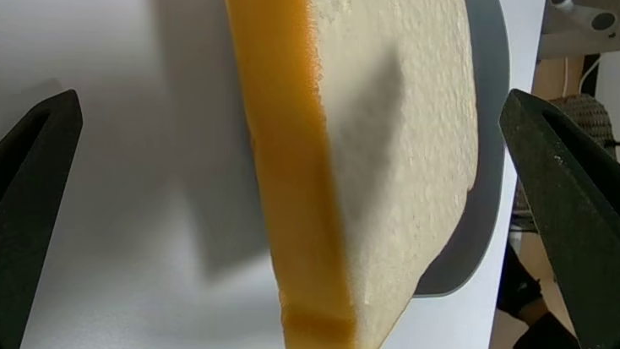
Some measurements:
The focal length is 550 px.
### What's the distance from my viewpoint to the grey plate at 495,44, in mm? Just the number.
250

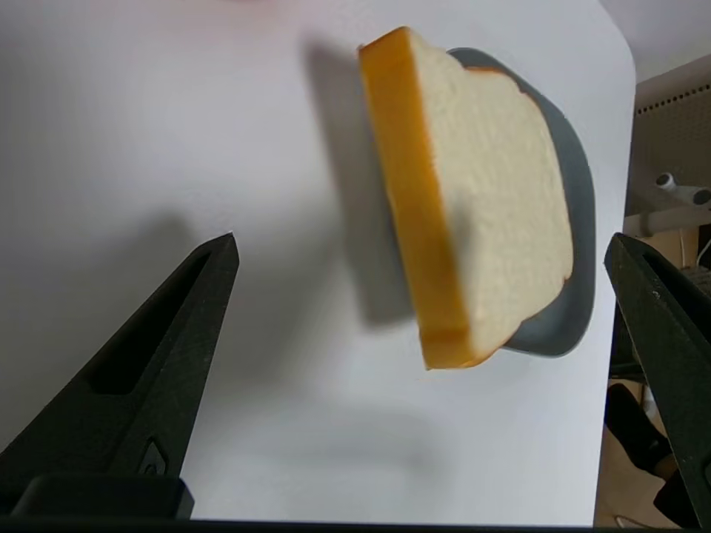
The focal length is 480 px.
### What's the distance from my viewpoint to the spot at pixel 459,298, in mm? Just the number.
153

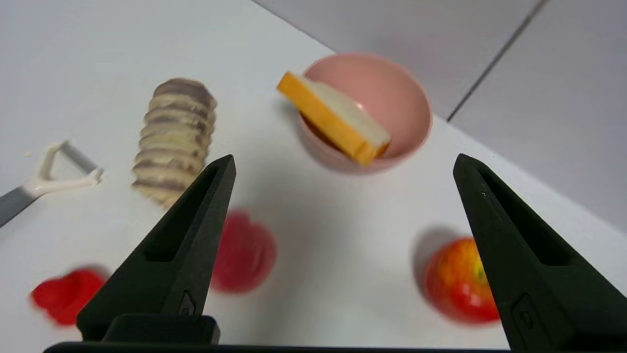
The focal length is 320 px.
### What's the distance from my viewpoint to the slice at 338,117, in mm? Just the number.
312

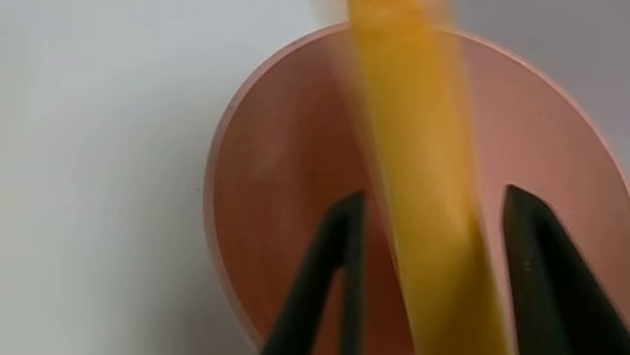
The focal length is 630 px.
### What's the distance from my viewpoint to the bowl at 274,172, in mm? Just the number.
232

